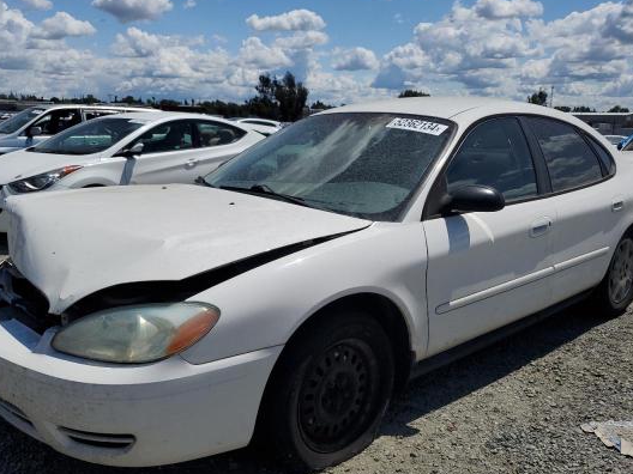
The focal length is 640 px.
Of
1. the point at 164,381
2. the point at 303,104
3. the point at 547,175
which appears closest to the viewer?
the point at 164,381

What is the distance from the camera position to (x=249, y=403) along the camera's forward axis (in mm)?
2406

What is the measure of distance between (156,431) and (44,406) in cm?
42

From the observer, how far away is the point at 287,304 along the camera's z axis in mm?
2434

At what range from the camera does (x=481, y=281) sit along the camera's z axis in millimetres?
3313

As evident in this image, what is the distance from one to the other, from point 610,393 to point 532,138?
1560 mm

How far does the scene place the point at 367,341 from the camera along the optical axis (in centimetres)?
281

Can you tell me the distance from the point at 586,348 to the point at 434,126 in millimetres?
1997

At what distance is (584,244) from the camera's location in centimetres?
412

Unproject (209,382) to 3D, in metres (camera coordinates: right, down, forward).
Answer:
(-0.38, 0.52, 2.28)

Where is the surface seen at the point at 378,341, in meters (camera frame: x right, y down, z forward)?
(0.27, 0.47, 2.86)

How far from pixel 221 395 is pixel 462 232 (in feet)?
4.94

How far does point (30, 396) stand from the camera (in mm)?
2289

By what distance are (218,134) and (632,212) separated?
17.4ft

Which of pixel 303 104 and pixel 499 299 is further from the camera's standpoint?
pixel 303 104

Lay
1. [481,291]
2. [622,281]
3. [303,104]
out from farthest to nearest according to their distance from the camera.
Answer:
[303,104]
[622,281]
[481,291]

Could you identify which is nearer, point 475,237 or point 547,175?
point 475,237

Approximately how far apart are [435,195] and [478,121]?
0.70 meters

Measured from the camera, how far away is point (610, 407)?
351cm

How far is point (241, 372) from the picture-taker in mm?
2344

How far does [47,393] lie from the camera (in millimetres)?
2234

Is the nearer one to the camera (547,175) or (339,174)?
(339,174)

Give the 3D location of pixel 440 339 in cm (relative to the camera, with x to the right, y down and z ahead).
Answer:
(61, 50, 317)
